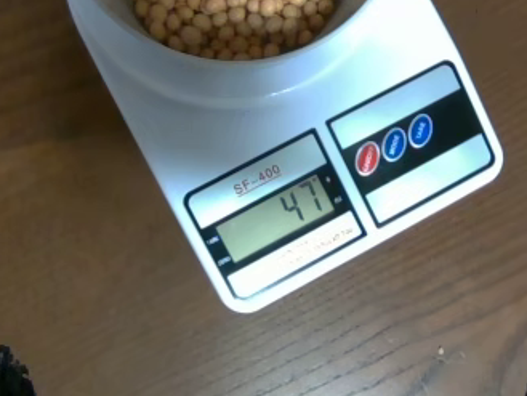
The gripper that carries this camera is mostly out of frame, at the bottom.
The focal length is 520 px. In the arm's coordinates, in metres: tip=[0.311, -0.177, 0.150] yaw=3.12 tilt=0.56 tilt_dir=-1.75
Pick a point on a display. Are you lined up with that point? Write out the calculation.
Display: pixel (297, 206)
Where the gripper would land: (248, 307)
Error right in the image ~ 0.021 m
Error up in the image ~ 0.046 m
Image right, in the arm's axes = (cos(yaw), sin(yaw)) = (cos(3.12), sin(3.12)) = (-1.000, 0.022)
Image up, in the arm's axes = (-sin(yaw), cos(yaw)) = (-0.022, -1.000)
Move = error right * image right + error up * image up = 0.021 * (-1.000, 0.022) + 0.046 * (-0.022, -1.000) = (-0.022, -0.046) m
Goal = tip + move = (0.311, -0.177) + (-0.022, -0.046) = (0.289, -0.223) m
Distance to move = sqrt((-0.022)**2 + (-0.046)**2) = 0.051 m
Lined up (within 0.02 m)? 0.051 >= 0.02, so no
